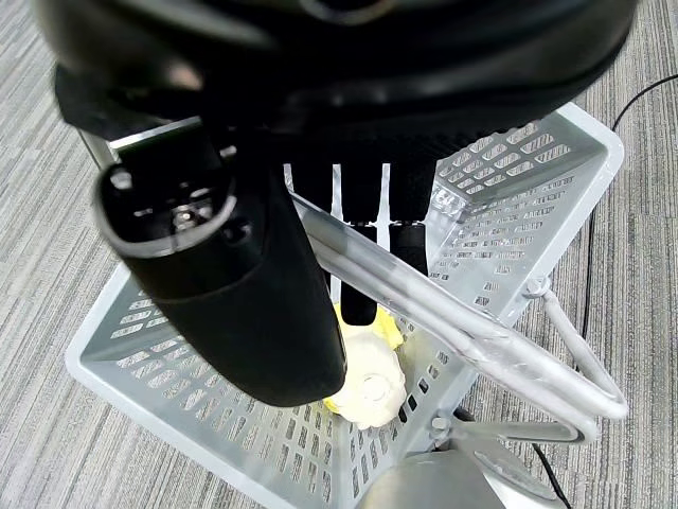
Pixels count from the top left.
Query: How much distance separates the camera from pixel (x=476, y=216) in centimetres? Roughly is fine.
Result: approximately 38 cm
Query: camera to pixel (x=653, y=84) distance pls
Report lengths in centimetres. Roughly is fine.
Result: approximately 73 cm
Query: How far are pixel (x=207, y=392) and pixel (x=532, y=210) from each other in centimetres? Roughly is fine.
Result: approximately 33 cm
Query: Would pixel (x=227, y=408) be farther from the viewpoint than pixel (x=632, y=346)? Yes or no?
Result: no
